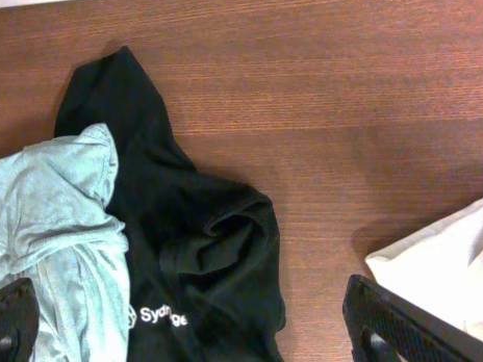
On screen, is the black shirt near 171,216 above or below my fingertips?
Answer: above
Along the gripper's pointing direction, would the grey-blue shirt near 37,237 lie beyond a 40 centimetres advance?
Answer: no
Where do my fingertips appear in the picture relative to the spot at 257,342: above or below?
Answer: above
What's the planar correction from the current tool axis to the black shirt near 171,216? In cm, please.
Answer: 2.0 to the left and 9.7 down
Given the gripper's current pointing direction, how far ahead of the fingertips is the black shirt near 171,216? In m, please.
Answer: 0.188
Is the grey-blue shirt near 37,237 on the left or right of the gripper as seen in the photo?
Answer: left
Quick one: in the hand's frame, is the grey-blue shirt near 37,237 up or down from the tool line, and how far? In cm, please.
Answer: 10.7 down
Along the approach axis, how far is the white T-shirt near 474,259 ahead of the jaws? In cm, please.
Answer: 15.7
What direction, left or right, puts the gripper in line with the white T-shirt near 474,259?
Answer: right
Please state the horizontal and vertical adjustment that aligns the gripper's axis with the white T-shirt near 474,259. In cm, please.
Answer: 24.3 to the right and 12.0 down
